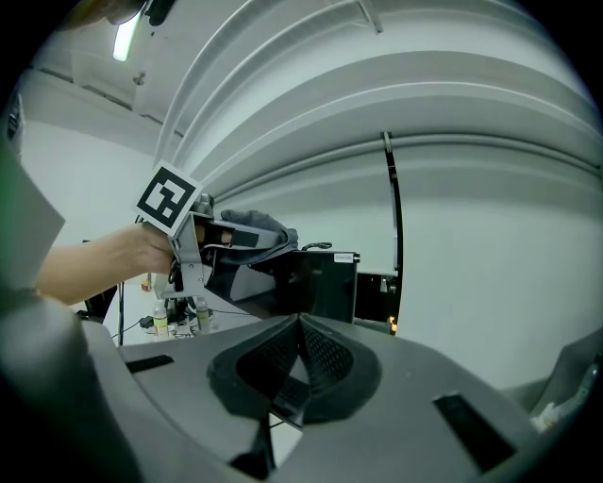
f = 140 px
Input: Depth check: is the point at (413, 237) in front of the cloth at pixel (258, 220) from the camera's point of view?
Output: no
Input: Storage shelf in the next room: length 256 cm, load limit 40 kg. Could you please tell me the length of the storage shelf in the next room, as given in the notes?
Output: It is 256 cm.
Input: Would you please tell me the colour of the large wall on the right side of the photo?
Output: The wall is white, with a slight greenish-grey tint.
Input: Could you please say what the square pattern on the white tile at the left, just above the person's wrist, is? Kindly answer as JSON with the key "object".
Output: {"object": "black-and-white fiducial marker"}
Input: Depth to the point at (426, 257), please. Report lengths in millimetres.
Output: 409 millimeters
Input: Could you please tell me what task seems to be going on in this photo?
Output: Someone seems to be handling a dark cloth with a hand-held gripper device.
